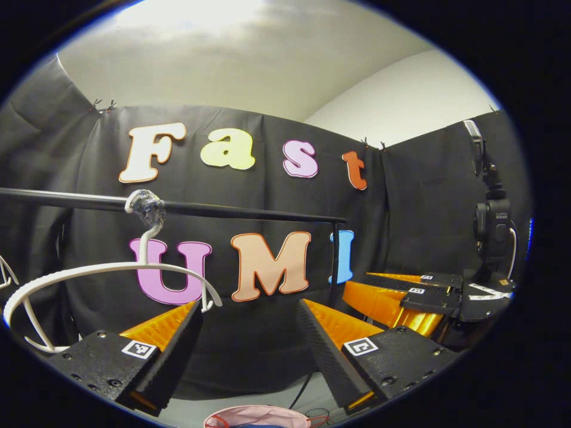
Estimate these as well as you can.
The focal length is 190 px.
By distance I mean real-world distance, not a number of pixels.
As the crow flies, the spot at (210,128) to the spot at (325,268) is 90.0 centimeters.
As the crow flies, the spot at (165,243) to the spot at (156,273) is 14.1 centimeters.
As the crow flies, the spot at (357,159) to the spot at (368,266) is 69.4 centimeters.
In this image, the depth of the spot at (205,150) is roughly 70.7 centimeters.
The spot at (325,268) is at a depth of 83.1 centimeters.
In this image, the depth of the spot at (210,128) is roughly 74.6 centimeters.
